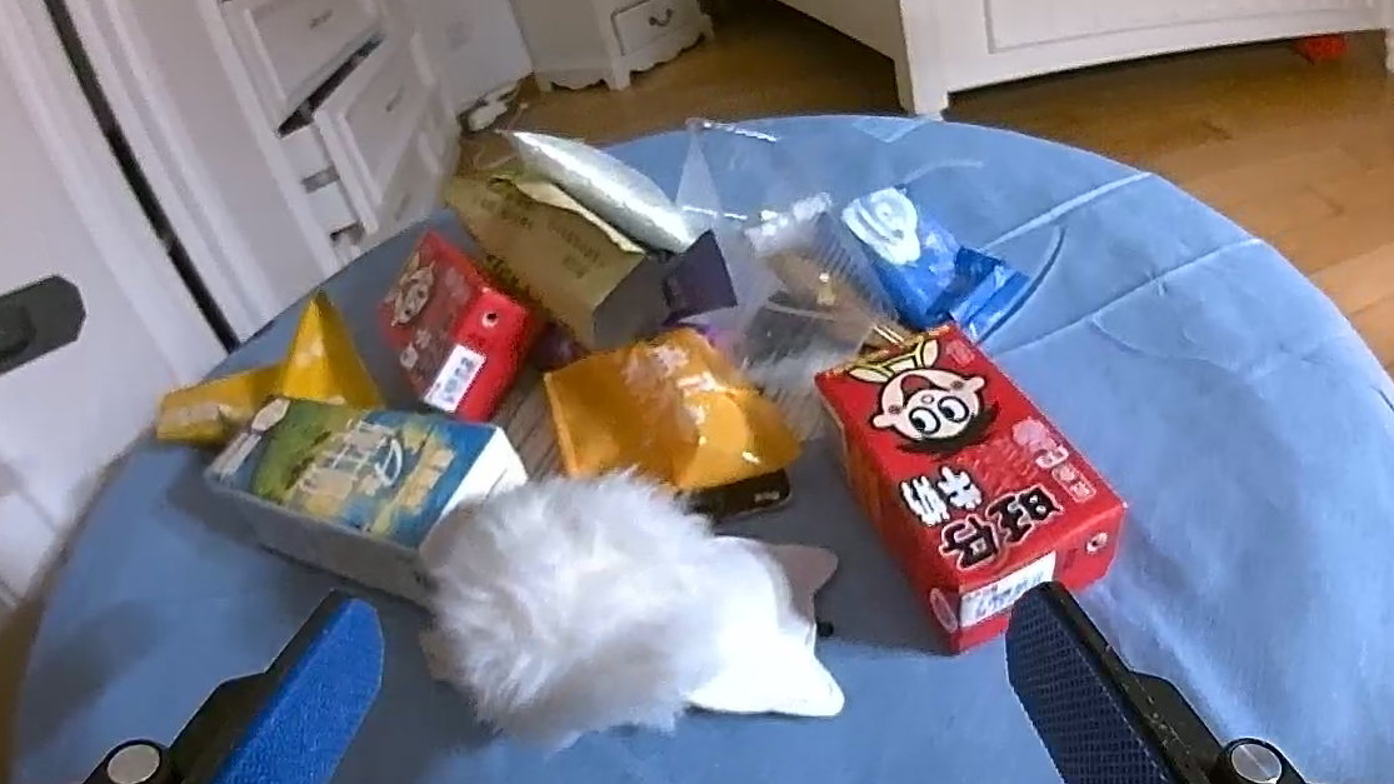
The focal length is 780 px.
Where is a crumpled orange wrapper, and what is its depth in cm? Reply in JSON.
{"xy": [666, 413], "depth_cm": 23.2}
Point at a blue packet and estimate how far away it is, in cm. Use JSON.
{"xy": [929, 269], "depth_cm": 27.7}
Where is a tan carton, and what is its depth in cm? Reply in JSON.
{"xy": [554, 256], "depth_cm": 28.6}
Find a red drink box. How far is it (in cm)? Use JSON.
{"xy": [967, 482], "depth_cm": 18.2}
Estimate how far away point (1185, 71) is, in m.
1.670
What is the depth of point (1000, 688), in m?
0.169
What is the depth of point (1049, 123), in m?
1.577
